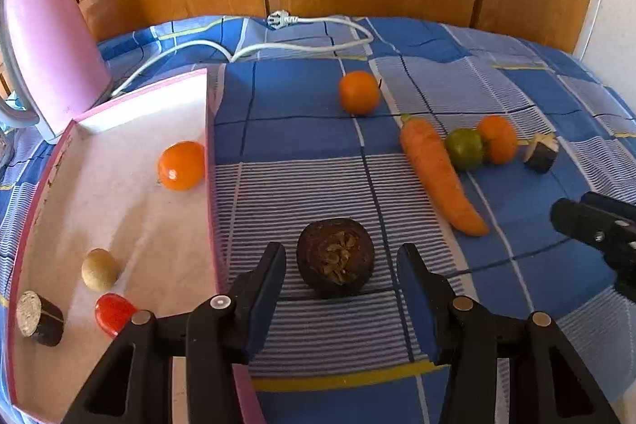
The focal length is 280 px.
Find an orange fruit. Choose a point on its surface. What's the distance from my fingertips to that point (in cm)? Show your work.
Where the fingertips would meet: pixel (339, 248), depth ≈ 13.1 cm
Orange fruit: pixel (358, 85), depth ≈ 22.5 cm
Forward = object depth − fingertip depth = 22.5 − 13.1 = 9.4 cm
Right of the fingertips ≈ 1.6 cm
Down from the fingertips ≈ -11.0 cm
Straight-line distance = √(forward² + right² + down²) = √(9.4² + 1.6² + (-11.0)²) = 14.6 cm
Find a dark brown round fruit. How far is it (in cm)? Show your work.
Pixel: (336, 251)
Opposite edges: (297, 262), (374, 252)
Size in pixels = √((374 − 297)² + (262 − 252)²) = 78 px
Actual size ≈ 3.8 cm
Distance = focal length × actual size / size in pixels = 280 × 3.8 / 78 = 13.6 cm
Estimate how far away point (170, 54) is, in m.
0.34
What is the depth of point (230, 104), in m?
0.25
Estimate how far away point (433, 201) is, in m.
0.17
